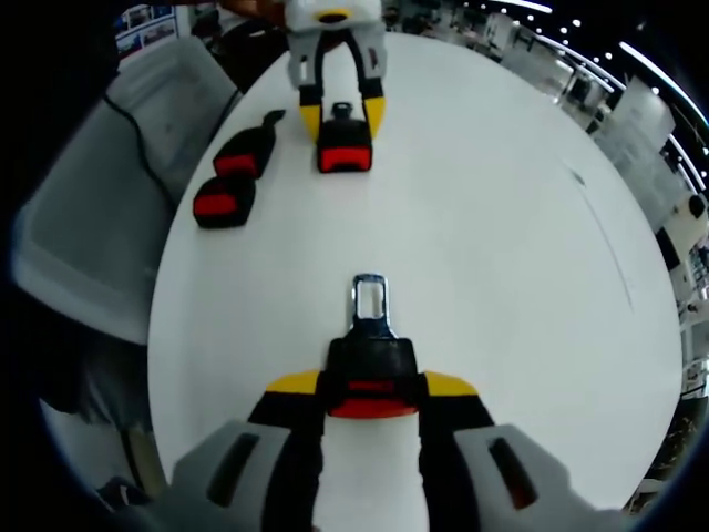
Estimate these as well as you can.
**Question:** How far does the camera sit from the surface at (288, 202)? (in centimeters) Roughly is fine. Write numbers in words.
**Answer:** Nineteen centimetres

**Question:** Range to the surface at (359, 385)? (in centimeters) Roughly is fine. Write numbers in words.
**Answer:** Eleven centimetres

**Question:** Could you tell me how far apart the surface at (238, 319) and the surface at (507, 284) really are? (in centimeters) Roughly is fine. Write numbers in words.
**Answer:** Twenty-one centimetres

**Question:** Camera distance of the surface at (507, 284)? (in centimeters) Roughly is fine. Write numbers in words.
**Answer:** Seventeen centimetres

